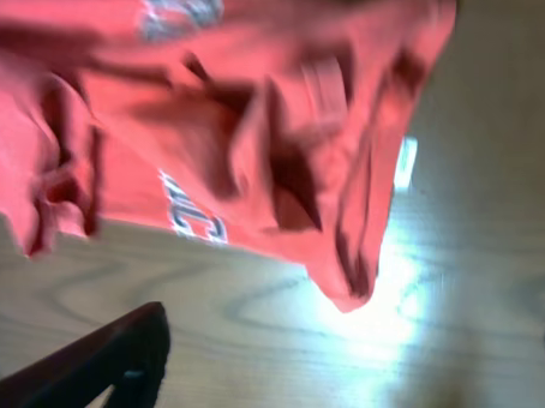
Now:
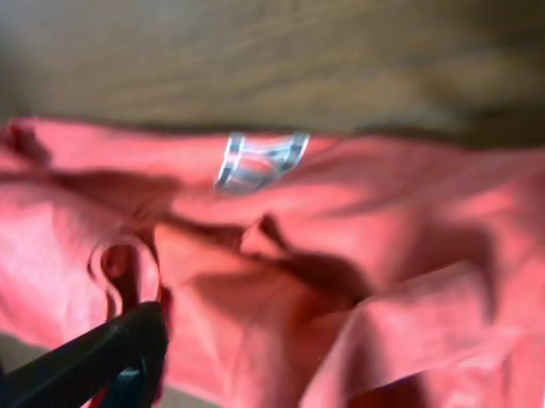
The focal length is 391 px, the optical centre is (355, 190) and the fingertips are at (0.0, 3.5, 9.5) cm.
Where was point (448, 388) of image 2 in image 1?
[331, 162]
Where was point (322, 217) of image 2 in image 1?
[234, 51]
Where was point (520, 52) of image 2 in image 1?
out of view
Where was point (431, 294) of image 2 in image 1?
[313, 71]
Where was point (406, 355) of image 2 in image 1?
[301, 112]
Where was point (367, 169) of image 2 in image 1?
[270, 12]
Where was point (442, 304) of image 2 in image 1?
[320, 78]
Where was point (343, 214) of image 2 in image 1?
[251, 45]
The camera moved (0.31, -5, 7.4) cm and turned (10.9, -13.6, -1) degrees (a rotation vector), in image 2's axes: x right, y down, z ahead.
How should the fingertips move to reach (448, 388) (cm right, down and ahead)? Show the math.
Match in image 1: (331, 162)
Lens distortion: small
Corrected for the turn = (331, 162) rotated by (-10.9, 13.6, 1) degrees = (425, 238)
Parallax in y = 238 - 388 = -150 px
Pixels from centre = 238 - 190 = 48 px
Depth = (focal length * move down - pixels from centre * move ahead) / parallax = (391 * (-5) - 48 * 7.4) / (-150) = (-1955 - 355.2) / (-150) = -2310.2 / (-150) = 15.4 cm
Right of the camera = (x - centre x) * depth / focal length = (448 - 355) * 15.4 / 391 = 3.7 cm
Down from the camera = (y - centre y) * depth / focal length = (388 - 190) * 15.4 / 391 = 7.8 cm
Offset = (right, down, depth) - fingertips = (3.7, 7.8, 15.4) - (0.0, 3.5, 9.5) = (3.7, 4.3, 5.9) cm
Between the fingers? no
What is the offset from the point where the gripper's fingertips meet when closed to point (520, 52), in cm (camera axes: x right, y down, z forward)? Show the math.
Match in image 1: out of view, so can't triangulate
Depth by eye ~ 16.3 cm
Right of the camera = (x - centre x) * depth / focal length = (520 - 355) * 16.3 / 391 = 6.9 cm
Down from the camera = (y - centre y) * depth / focal length = (52 - 190) * 16.3 / 391 = -5.8 cm
Offset = (right, down, depth) - fingertips = (6.9, -5.8, 16.3) - (0.0, 3.5, 9.5) = (6.9, -9.3, 6.8) cm
Between the fingers? no
